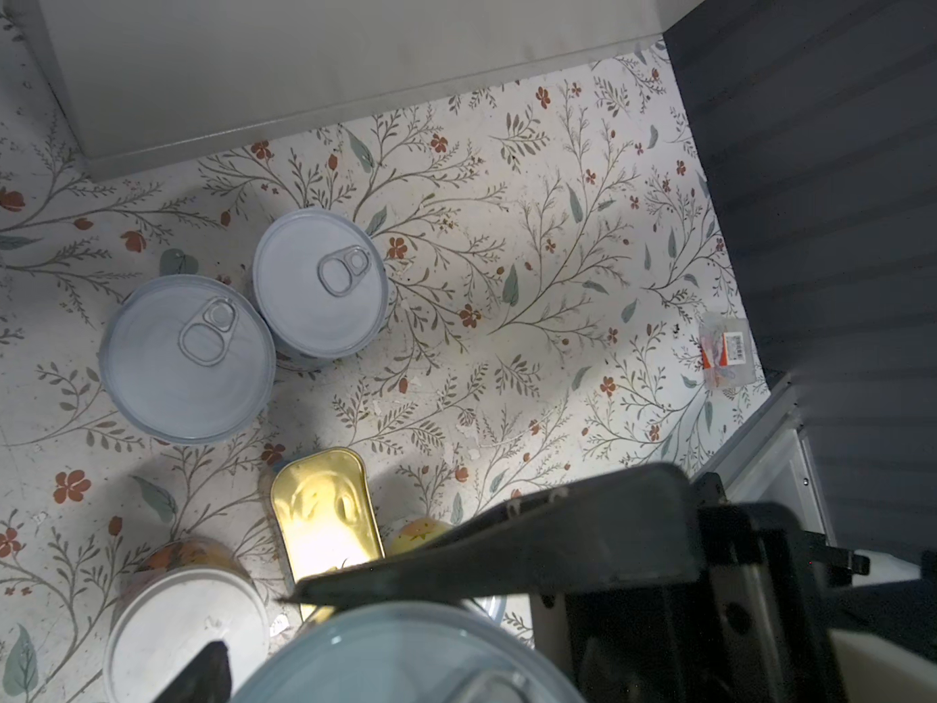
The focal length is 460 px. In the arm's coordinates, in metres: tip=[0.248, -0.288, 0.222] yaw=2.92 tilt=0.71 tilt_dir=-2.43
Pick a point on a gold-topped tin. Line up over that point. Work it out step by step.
Gold-topped tin: pixel (320, 485)
Where the gripper would land: (400, 669)
Gap right in the picture ~ 0.033 m, ignoring height (the point only appears left of the landing spot because of the viewpoint)
Gap up in the picture ~ 0.023 m
Picture right, in the arm's axes = (cos(yaw), sin(yaw)) = (cos(2.92), sin(2.92)) = (-0.976, 0.220)
Picture up, in the arm's axes = (-sin(yaw), cos(yaw)) = (-0.220, -0.976)
Move = gap right * picture right + gap up * picture up = 0.033 * (-0.976, 0.220) + 0.023 * (-0.220, -0.976) = (-0.037, -0.015) m
Goal = tip + move = (0.248, -0.288) + (-0.037, -0.015) = (0.211, -0.303) m
Distance to move = sqrt((-0.037)**2 + (-0.015)**2) = 0.040 m
Lined up before the move (within 0.02 m)? 0.040 >= 0.02, so no
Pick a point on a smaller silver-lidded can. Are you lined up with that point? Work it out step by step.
Smaller silver-lidded can: pixel (320, 282)
Where the gripper would land: (400, 669)
Gap right in the picture ~ 0.026 m, ignoring height (the point only appears left of the landing spot because of the viewpoint)
Gap up in the picture ~ 0.124 m
Picture right, in the arm's axes = (cos(yaw), sin(yaw)) = (cos(2.92), sin(2.92)) = (-0.976, 0.220)
Picture up, in the arm's axes = (-sin(yaw), cos(yaw)) = (-0.220, -0.976)
Move = gap right * picture right + gap up * picture up = 0.026 * (-0.976, 0.220) + 0.124 * (-0.220, -0.976) = (-0.053, -0.115) m
Goal = tip + move = (0.248, -0.288) + (-0.053, -0.115) = (0.195, -0.403) m
Distance to move = sqrt((-0.053)**2 + (-0.115)**2) = 0.127 m
Lined up (within 0.02 m)? 0.127 >= 0.02, so no
